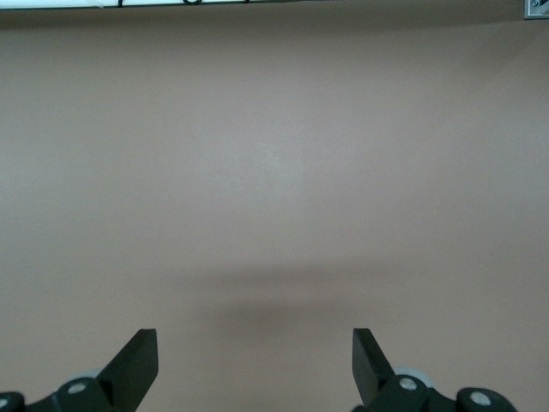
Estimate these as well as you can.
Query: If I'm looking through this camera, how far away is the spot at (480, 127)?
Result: 58.7 cm
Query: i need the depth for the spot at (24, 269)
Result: 61.4 cm
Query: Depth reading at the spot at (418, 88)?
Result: 58.7 cm
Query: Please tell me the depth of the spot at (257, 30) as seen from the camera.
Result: 59.1 cm
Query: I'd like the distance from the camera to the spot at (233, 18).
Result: 59.2 cm
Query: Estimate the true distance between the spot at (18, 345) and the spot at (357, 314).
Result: 63.6 cm
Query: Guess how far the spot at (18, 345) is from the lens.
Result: 62.0 cm
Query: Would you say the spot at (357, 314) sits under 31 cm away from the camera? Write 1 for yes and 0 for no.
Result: 0
